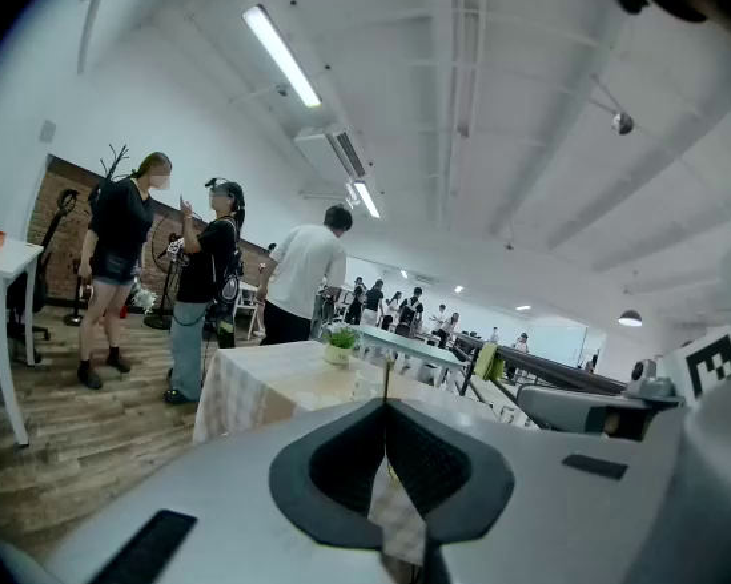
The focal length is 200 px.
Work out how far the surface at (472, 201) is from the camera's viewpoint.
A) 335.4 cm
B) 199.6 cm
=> A
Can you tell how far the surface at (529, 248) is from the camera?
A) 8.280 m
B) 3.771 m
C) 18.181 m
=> B
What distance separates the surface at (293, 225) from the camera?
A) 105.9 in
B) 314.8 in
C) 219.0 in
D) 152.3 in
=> D
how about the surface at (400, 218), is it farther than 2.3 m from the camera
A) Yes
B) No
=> A
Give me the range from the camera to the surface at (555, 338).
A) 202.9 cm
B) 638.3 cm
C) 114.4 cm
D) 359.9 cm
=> D
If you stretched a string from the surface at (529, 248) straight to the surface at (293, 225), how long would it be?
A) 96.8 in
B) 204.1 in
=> B
